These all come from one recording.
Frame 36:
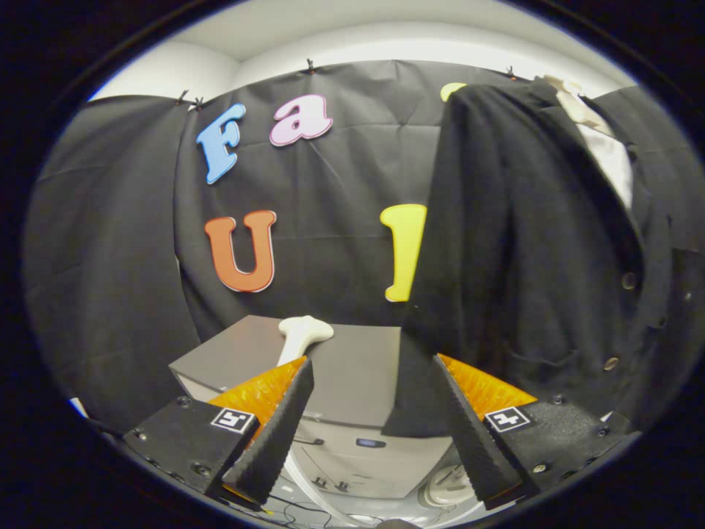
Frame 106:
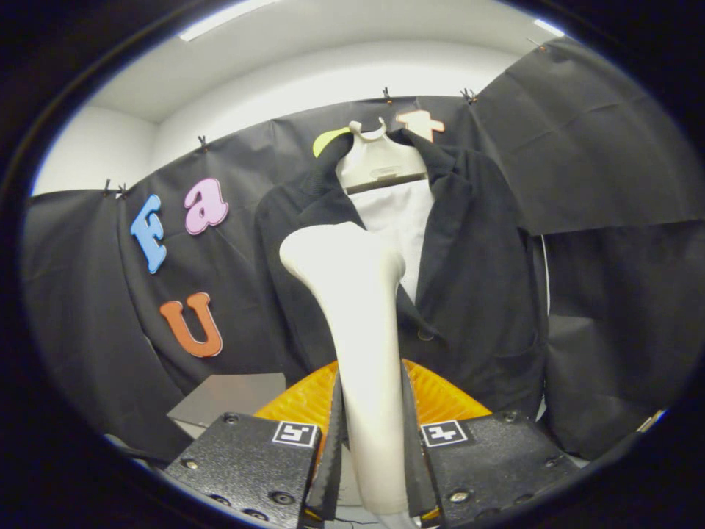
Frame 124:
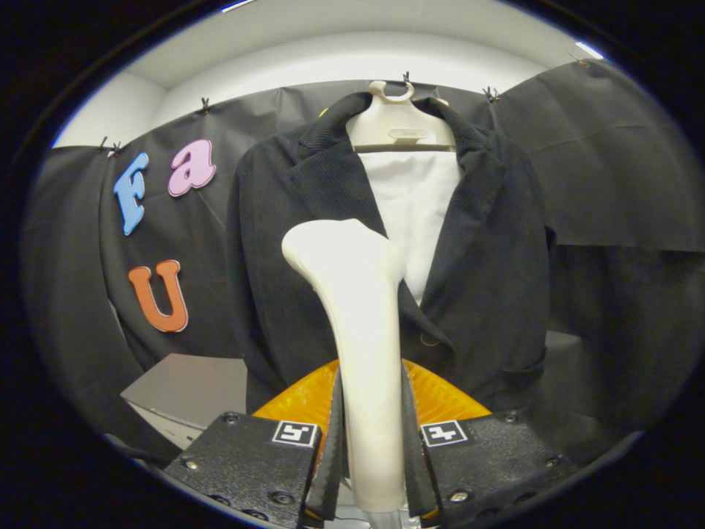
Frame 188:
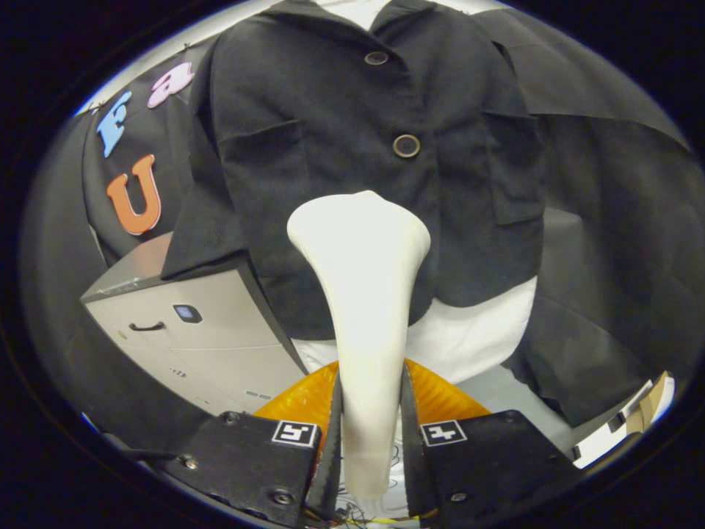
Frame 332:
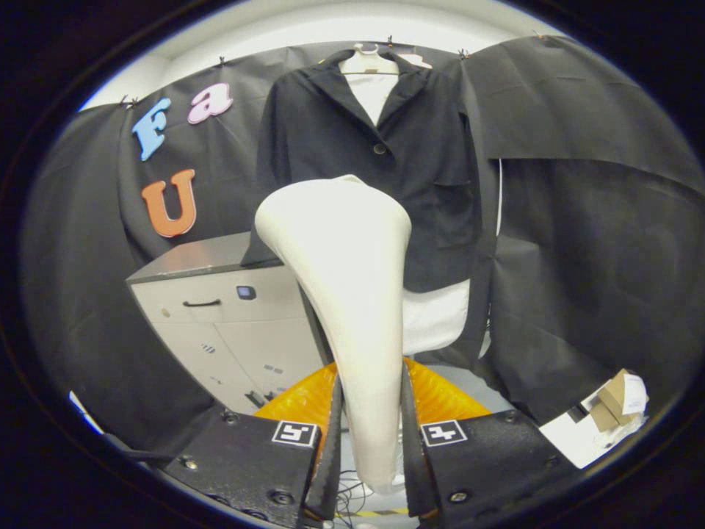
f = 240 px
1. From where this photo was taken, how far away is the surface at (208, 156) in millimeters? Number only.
633
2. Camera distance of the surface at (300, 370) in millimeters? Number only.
493
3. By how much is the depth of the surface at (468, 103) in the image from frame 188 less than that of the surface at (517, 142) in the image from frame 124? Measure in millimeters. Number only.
451
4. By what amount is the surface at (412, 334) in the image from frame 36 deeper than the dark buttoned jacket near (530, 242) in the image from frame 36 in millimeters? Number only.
126
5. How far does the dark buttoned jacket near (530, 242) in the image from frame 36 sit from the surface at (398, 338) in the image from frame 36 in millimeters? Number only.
343
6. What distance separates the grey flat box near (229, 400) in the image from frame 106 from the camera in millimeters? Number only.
462
